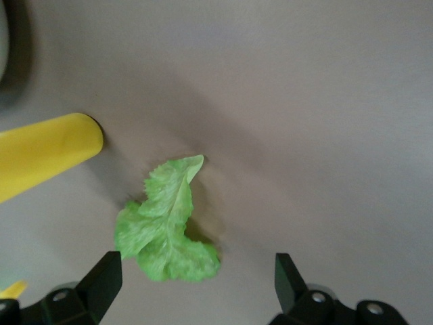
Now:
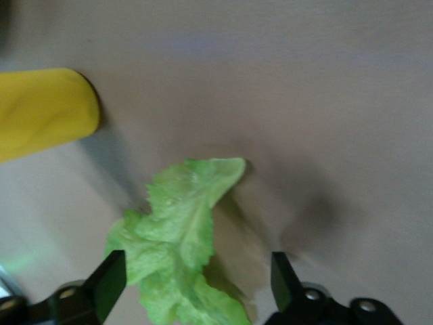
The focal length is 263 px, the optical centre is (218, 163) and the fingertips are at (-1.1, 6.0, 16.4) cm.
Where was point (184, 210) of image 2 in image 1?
[169, 192]
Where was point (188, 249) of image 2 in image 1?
[175, 214]
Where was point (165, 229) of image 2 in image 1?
[158, 207]
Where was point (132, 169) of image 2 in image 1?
[129, 173]
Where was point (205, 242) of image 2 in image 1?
[187, 204]
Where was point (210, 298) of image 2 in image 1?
[192, 248]
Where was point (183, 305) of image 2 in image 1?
[172, 262]
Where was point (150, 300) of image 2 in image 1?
[150, 263]
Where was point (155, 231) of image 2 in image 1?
[152, 210]
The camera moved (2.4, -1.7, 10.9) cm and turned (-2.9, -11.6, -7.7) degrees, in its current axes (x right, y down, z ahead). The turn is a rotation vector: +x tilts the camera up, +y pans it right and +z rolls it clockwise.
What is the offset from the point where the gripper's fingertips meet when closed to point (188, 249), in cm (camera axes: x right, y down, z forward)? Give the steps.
In image 1: (175, 214)
Lens distortion: small
Without the rotation = (175, 214) rotated by (2.9, 11.6, 7.7) degrees = (223, 197)
Parallax in y = 197 - 249 = -52 px
Pixels from centre = 197 - 163 = 34 px
Depth = (focal length * move down - pixels from centre * move ahead) / parallax = (263 * (-1.7) - 34 * 10.9) / (-52) = (-447.1 - 370.6) / (-52) = -817.7 / (-52) = 15.7 cm
Right of the camera = (x - centre x) * depth / focal length = (188 - 218) * 15.7 / 263 = -1.8 cm
Down from the camera = (y - centre y) * depth / focal length = (249 - 163) * 15.7 / 263 = 5.1 cm
Offset = (right, down, depth) - fingertips = (-1.8, 5.1, 15.7) - (-1.1, 6.0, 16.4) = (-0.7, -0.9, -0.7) cm
Is that point where the fingertips would close? yes
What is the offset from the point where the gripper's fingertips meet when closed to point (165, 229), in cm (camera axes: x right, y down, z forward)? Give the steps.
In image 1: (158, 207)
Lens distortion: small
Without the rotation = (158, 207) rotated by (2.9, 11.6, 7.7) degrees = (208, 188)
Parallax in x = 208 - 165 = 43 px
Pixels from centre = 208 - 218 = -10 px
Depth = (focal length * move right - pixels from centre * move ahead) / parallax = (263 * 2.4 - (-10) * 10.9) / 43 = (631.2 - (-109)) / 43 = 740.2 / 43 = 17.2 cm
Right of the camera = (x - centre x) * depth / focal length = (165 - 218) * 17.2 / 263 = -3.5 cm
Down from the camera = (y - centre y) * depth / focal length = (229 - 163) * 17.2 / 263 = 4.3 cm
Offset = (right, down, depth) - fingertips = (-3.5, 4.3, 17.2) - (-1.1, 6.0, 16.4) = (-2.4, -1.7, 0.8) cm
Is that point where the fingertips would close? maybe
